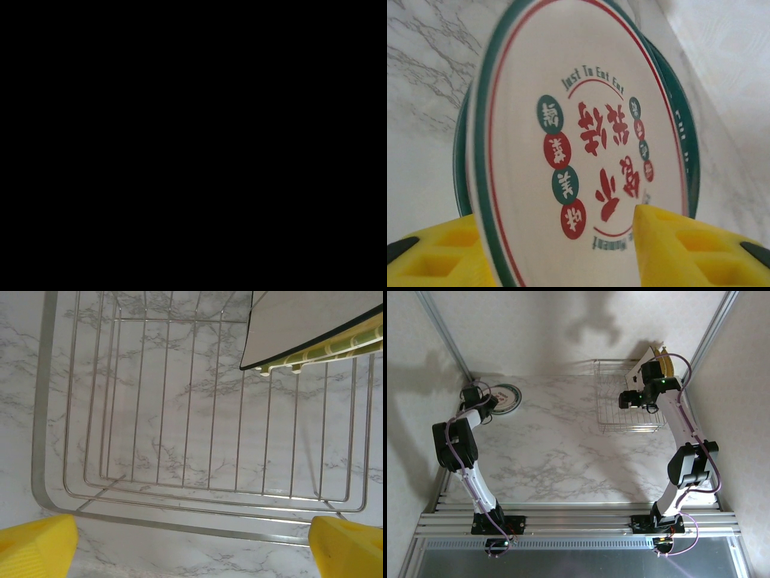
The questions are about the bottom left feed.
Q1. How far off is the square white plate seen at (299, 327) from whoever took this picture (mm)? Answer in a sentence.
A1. Relative to the camera, the square white plate seen at (299, 327) sits at a depth of 192 mm.

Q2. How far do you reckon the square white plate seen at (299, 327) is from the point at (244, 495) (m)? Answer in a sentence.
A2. A string stretched from the square white plate seen at (299, 327) to the point at (244, 495) would measure 0.189 m.

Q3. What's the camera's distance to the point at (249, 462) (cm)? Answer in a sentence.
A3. In camera coordinates, the point at (249, 462) has a depth of 28.6 cm.

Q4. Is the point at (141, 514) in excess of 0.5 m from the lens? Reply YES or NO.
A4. NO

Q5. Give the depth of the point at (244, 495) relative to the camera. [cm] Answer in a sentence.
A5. The distance between the lens and the point at (244, 495) is 28.5 cm.

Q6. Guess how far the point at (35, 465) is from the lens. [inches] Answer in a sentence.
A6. The distance from the camera to the point at (35, 465) is 7.9 in.

